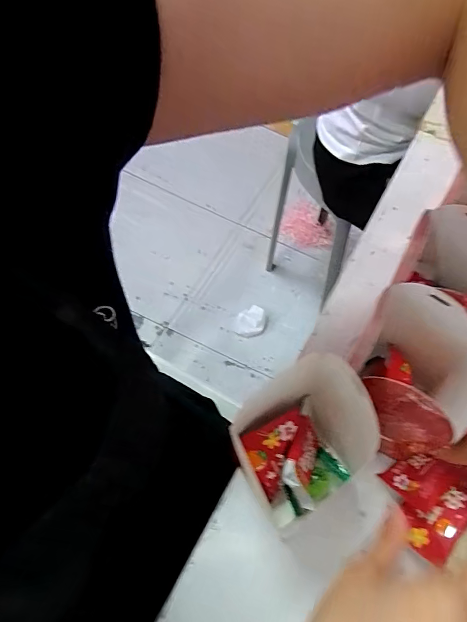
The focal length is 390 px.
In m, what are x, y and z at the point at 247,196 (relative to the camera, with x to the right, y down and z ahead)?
(0.062, -0.375, 1.438)

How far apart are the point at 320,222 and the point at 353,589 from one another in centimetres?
129.9

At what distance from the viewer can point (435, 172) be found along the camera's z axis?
463mm

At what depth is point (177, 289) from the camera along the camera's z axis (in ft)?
4.259

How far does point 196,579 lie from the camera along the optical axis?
10.52 inches

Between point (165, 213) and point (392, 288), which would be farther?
point (165, 213)

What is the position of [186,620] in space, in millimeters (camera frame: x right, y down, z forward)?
(-36, 229, 254)

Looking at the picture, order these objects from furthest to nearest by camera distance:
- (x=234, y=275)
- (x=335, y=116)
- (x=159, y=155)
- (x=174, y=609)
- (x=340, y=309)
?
(x=159, y=155) > (x=234, y=275) > (x=335, y=116) > (x=340, y=309) > (x=174, y=609)

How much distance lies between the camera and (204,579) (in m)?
0.266

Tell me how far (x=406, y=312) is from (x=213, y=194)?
4.156 feet

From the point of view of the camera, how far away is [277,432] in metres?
0.269

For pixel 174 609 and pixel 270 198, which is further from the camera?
pixel 270 198

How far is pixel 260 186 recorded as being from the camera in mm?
1430

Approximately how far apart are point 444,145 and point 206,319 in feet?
2.791

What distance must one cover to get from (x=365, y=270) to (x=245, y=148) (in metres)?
1.145

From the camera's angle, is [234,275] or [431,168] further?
[234,275]

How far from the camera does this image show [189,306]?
4.153 feet

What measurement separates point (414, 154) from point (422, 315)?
0.304 metres

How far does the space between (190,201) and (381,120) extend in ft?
2.815

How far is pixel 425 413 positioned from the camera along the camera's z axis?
21.3cm

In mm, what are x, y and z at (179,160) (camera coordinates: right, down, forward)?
(-166, -487, 1488)

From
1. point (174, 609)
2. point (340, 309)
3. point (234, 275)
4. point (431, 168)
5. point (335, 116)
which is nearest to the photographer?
point (174, 609)

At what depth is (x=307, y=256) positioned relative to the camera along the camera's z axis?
1.334 m
